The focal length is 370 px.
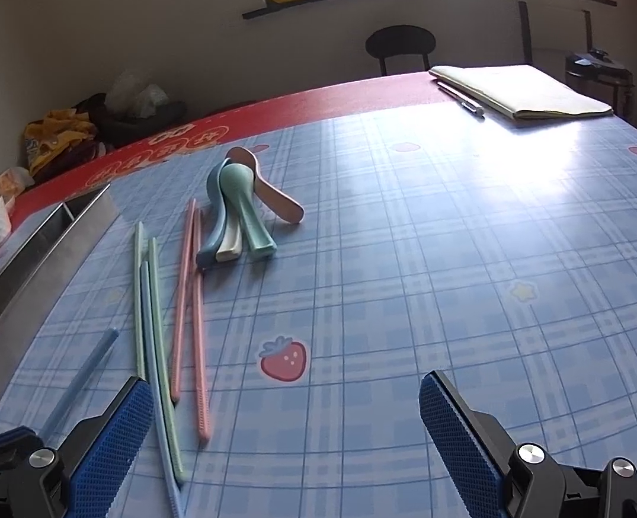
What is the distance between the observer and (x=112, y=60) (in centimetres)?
115.2

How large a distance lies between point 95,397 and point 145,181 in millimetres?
351

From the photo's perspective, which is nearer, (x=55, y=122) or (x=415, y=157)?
(x=415, y=157)

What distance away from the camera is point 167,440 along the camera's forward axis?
149 millimetres

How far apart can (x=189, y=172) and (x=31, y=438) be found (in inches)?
14.09

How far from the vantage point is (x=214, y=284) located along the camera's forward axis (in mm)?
241

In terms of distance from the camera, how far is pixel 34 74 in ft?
3.076

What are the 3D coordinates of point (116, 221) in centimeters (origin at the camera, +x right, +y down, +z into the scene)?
(-23.1, -4.7, 37.6)

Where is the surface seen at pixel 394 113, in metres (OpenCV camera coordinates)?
(0.097, -0.182, 0.428)

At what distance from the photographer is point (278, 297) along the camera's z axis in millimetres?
218

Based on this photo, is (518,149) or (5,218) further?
(5,218)

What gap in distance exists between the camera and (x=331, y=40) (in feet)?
3.800

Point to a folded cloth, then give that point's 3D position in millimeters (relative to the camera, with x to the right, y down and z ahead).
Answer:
(526, 93), at (283, -224, 398)

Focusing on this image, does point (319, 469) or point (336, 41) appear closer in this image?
point (319, 469)

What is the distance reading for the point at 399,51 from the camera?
1.104m

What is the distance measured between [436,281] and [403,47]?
3.890 ft

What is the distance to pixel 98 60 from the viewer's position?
1142 millimetres

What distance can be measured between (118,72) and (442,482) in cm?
160.7
